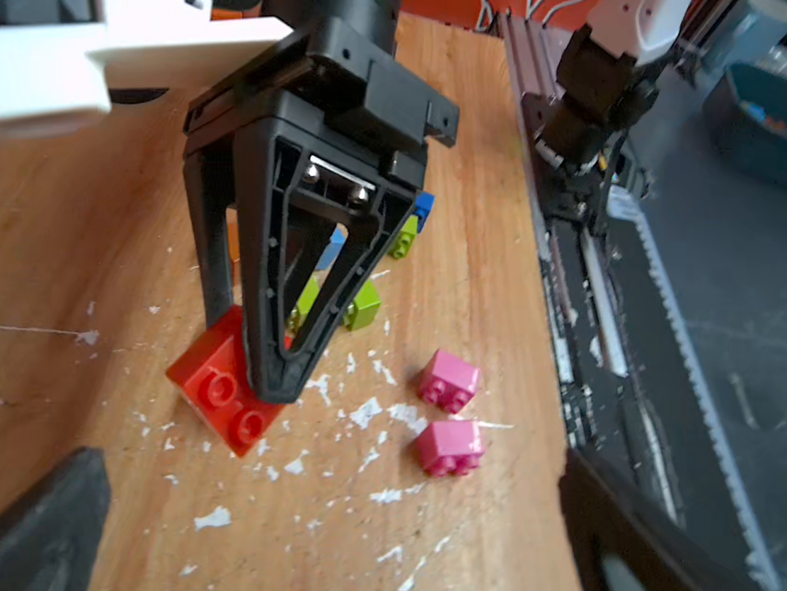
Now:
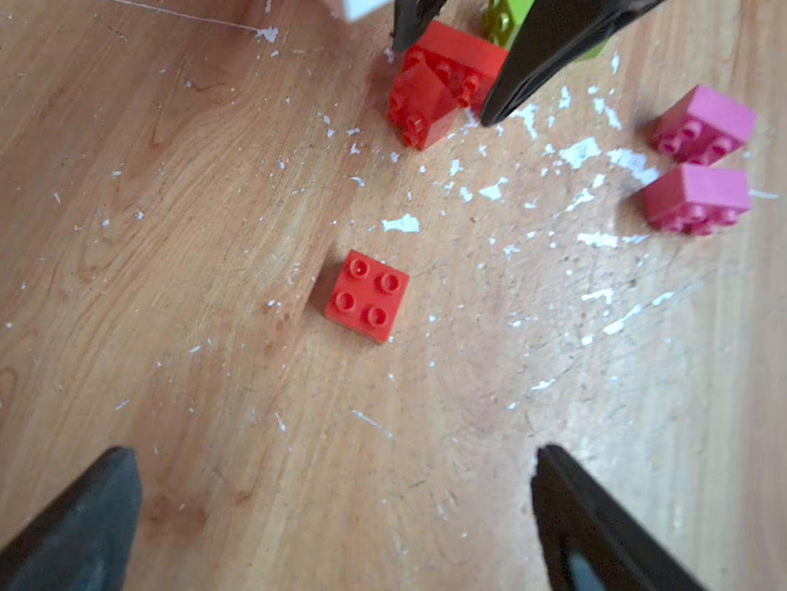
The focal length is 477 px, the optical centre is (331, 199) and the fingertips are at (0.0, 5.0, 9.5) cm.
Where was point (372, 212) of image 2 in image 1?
[185, 512]
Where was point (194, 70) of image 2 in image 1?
[8, 385]
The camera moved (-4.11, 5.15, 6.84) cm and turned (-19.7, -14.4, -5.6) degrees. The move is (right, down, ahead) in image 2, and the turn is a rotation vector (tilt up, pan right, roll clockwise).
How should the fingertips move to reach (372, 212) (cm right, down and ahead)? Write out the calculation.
Match in image 1: (185, 512)
Lens distortion: small, but non-square pixels can throw off triangulation
Depth ≈ 25.8 cm
Right of the camera = (x − centre x) × depth ÷ focal length = (372 − 331) × 25.8 ÷ 477 = 2.2 cm
Down from the camera = (y − centre y) × depth ÷ focal length = (212 − 199) × 25.8 ÷ 477 = 0.7 cm
From the fingertips = (right, down, depth) − fingertips = (2.2, 0.7, 25.8) − (0.0, 5.0, 9.5) = (2.2, -4.3, 16.3) cm
Is that point where the fingertips would close? no
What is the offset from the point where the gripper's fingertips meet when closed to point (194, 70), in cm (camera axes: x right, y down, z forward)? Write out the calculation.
Match in image 1: (8, 385)
Lens distortion: small, but non-square pixels can throw off triangulation
Depth ≈ 28.8 cm
Right of the camera ≈ -8.3 cm
Down from the camera ≈ -7.3 cm
From the fingertips = (right, down, depth) − fingertips = (-8.3, -7.3, 28.8) − (0.0, 5.0, 9.5) = (-8.3, -12.3, 19.3) cm
Is that point where the fingertips would close? no
